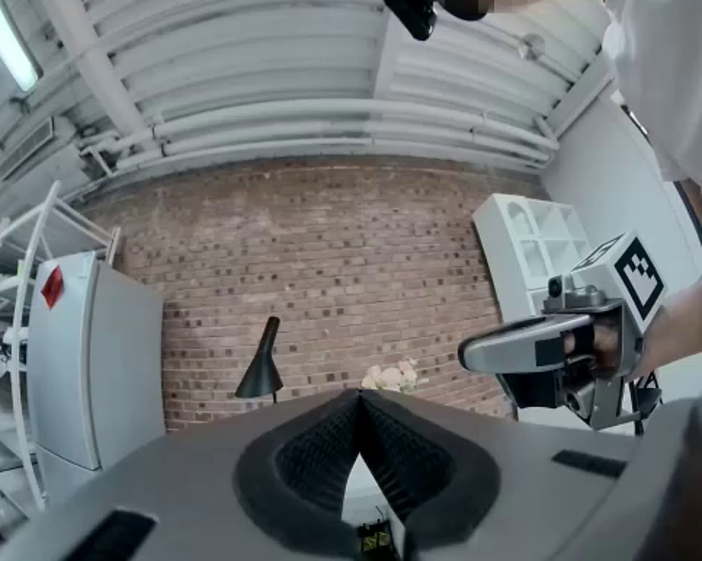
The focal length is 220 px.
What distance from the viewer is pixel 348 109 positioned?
1209 millimetres

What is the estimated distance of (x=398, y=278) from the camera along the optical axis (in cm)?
132.9

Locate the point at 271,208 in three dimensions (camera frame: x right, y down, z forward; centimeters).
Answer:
(-53.6, -48.3, 138.8)

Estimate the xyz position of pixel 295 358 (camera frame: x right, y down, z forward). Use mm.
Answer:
(-298, 419, 1125)

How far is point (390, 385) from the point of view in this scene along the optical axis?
626 millimetres

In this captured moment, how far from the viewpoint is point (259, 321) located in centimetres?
116.1

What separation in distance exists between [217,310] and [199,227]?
0.598 metres

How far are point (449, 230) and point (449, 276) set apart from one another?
0.366 m

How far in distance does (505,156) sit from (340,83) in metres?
1.607

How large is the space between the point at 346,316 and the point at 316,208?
742mm

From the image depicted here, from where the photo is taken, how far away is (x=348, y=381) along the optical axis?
1.119 meters

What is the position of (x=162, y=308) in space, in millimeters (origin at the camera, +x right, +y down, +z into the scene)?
(-1089, 161, 1037)

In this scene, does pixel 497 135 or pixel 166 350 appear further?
pixel 497 135

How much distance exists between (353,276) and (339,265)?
11.3 centimetres

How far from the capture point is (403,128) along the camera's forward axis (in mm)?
1397

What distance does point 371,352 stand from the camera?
3.862ft

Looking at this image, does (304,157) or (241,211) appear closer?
(241,211)

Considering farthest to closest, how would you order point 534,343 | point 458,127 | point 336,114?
1. point 458,127
2. point 336,114
3. point 534,343

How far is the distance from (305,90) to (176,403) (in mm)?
2267

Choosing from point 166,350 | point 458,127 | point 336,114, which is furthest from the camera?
point 458,127

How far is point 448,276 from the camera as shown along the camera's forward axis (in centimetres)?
137.0

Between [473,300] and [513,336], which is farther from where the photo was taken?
[473,300]

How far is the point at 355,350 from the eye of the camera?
117.1 centimetres
